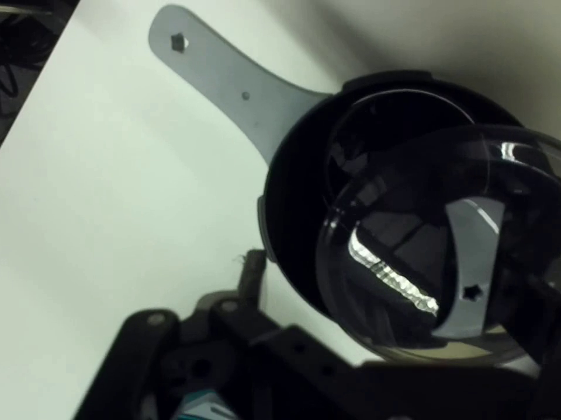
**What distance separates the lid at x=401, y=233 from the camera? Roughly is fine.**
around 161 mm

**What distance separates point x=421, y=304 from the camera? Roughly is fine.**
around 169 mm

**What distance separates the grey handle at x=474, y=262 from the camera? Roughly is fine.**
around 155 mm

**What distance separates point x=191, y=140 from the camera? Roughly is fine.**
around 283 mm

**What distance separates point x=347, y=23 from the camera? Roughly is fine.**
around 231 mm

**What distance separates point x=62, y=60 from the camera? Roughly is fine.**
around 289 mm

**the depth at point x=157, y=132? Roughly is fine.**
around 288 mm

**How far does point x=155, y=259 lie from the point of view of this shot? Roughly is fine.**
around 329 mm

